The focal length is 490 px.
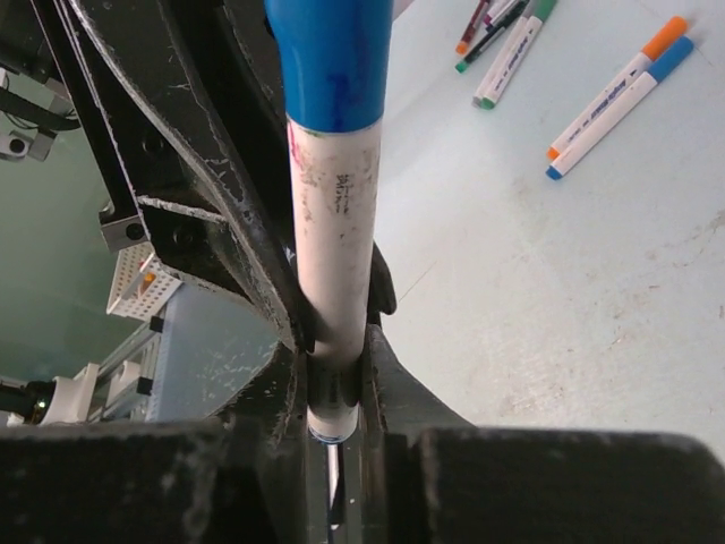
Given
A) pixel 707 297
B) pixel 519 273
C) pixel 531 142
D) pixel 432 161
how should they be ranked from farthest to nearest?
pixel 432 161
pixel 531 142
pixel 519 273
pixel 707 297

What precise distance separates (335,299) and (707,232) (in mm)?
283

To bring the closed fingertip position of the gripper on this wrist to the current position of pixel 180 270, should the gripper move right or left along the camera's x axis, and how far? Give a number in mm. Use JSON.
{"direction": "left", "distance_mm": 48}

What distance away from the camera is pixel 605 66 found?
1.280 feet

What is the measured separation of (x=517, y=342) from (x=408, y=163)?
25.2cm

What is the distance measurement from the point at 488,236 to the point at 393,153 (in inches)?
7.74

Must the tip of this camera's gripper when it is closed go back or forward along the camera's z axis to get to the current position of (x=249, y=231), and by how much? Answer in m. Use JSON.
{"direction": "back", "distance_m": 0.045}

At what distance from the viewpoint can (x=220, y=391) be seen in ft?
2.10

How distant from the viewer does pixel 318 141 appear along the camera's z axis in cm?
7.4

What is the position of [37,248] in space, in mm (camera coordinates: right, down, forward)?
(-1049, -75, 1517)

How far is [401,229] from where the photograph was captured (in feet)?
1.64

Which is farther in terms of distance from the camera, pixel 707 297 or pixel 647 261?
pixel 647 261

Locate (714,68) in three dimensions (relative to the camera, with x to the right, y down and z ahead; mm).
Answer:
(229, -133, 326)

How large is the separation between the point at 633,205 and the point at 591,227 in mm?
29

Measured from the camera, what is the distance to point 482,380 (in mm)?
365

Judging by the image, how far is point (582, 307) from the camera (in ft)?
1.08

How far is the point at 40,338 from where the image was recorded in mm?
1746

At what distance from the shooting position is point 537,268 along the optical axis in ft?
1.20

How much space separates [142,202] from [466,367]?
0.29 metres

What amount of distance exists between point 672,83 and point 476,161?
15.9 centimetres

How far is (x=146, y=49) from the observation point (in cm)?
10.2

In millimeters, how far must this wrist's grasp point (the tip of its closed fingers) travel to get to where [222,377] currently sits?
544

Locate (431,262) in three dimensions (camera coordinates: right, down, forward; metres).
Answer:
(0.062, -0.009, 0.450)

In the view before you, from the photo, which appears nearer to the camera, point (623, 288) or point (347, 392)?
point (347, 392)

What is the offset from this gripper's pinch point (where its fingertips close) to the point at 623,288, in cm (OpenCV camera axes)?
(17.3, -0.8, 16.6)

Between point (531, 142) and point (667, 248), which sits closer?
point (667, 248)

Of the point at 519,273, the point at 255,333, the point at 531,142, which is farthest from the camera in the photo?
the point at 255,333
